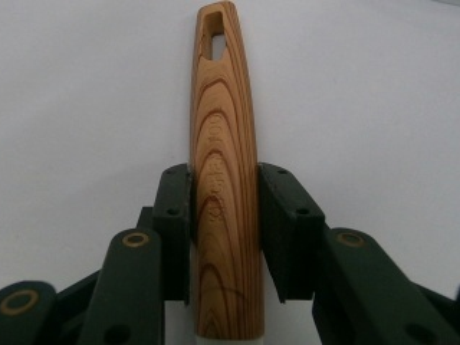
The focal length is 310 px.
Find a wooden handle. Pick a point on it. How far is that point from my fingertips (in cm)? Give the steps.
Where the fingertips would meet: pixel (217, 193), depth ≈ 11.4 cm
Wooden handle: pixel (222, 135), depth ≈ 9.2 cm
Ahead = object depth - fingertip depth = 9.2 - 11.4 = -2.2 cm
Right of the fingertips ≈ -0.1 cm
Down from the fingertips ≈ -1.8 cm
Straight-line distance = √(ahead² + right² + down²) = √((-2.2)² + (-0.1)² + (-1.8)²) = 2.8 cm
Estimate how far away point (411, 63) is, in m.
0.125
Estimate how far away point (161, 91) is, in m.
0.124
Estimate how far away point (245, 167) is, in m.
0.091
